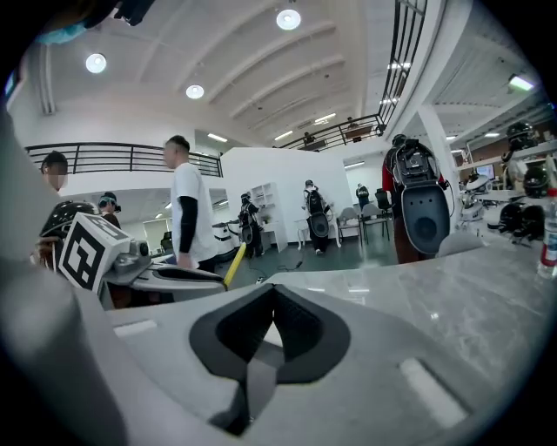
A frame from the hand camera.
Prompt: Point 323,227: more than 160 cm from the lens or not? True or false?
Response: True.

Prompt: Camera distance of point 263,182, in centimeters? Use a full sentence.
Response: The distance from the camera to point 263,182 is 372 cm.

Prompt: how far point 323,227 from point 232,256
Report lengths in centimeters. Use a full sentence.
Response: The straight-line distance between point 323,227 and point 232,256 is 257 cm.

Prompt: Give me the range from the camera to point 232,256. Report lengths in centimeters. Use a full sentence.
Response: The camera sees point 232,256 at a depth of 360 cm.

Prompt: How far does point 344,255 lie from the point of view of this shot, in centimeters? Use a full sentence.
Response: The distance from the camera to point 344,255 is 221 cm.

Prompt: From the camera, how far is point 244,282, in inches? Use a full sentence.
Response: Along the camera's viewing axis, point 244,282 is 83 in out.

